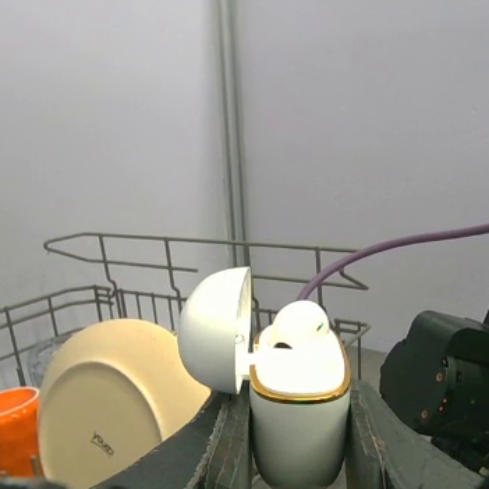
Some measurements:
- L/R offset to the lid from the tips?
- Left: 0.017 m.
